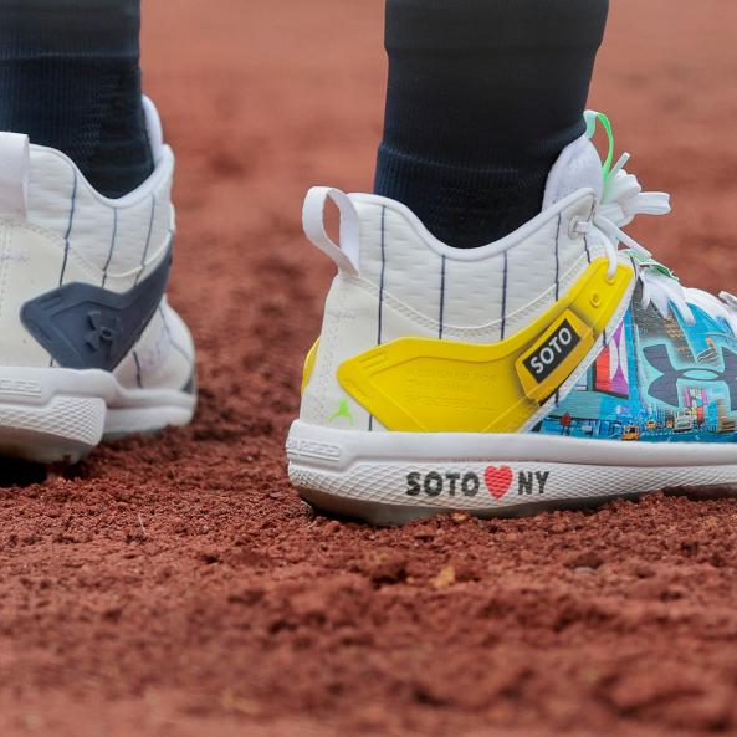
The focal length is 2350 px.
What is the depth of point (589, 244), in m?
1.092
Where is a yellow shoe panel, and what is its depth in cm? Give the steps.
Position in the image: (485, 368)
Endpoints: (368, 409), (622, 300)
Size in the image = sqrt((622 - 368)^2 + (409 - 300)^2) = 276 px
Actual size: about 12.5 cm
Distance from the camera = focal length * actual size / size in the image = 2350 * 12.5 / 276 = 106.4 cm
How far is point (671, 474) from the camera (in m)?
1.092
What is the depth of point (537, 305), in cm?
106.6
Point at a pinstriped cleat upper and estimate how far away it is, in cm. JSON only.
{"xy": [51, 265], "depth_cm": 115.0}
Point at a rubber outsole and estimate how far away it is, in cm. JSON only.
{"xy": [566, 469], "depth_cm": 107.1}
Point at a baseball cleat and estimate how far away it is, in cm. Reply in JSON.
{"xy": [572, 367], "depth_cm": 107.3}
